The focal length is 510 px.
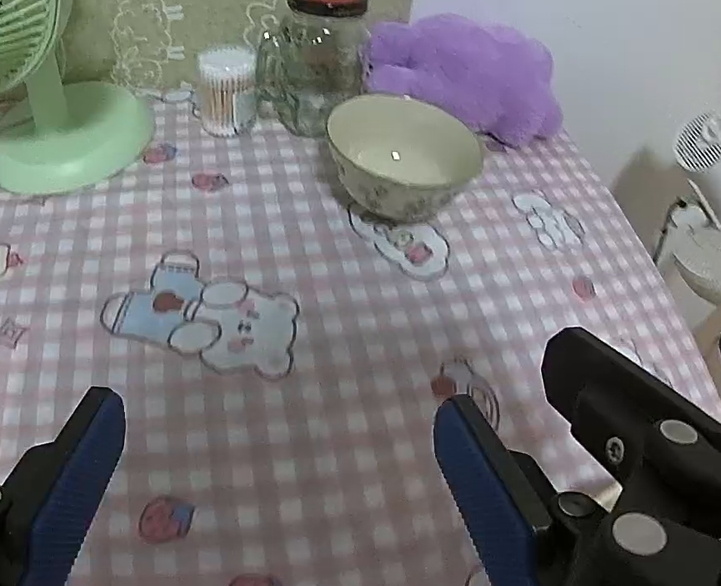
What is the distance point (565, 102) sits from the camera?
63.0 cm

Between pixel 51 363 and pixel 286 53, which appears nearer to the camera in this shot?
pixel 51 363

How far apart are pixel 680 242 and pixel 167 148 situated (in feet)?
2.285

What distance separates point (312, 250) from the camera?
0.387m

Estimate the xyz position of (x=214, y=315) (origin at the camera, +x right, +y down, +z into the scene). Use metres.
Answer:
(-0.098, 0.016, 0.336)

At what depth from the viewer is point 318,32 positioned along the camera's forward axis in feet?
1.295

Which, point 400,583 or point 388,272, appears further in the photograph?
point 388,272

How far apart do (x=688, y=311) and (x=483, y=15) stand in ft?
3.627

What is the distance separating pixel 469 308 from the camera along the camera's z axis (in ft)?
1.246

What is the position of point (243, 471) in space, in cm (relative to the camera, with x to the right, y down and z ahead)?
(-6.4, 10.3, 27.6)

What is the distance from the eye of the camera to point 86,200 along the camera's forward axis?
1.249 feet

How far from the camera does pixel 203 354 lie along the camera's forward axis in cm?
31.7

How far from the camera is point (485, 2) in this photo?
19.66 inches

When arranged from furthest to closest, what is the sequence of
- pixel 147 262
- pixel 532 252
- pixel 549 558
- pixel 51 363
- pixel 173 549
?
pixel 532 252 → pixel 147 262 → pixel 51 363 → pixel 173 549 → pixel 549 558

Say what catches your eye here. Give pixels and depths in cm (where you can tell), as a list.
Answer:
- cotton swab tub (226, 91): 42.2 cm
- glass jar (319, 56)
- pink checked cloth (271, 361): 32.3 cm
- purple plush (469, 73): 47.1 cm

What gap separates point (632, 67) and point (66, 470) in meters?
0.763

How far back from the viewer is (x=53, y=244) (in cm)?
34.6

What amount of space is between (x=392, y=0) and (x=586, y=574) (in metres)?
0.551
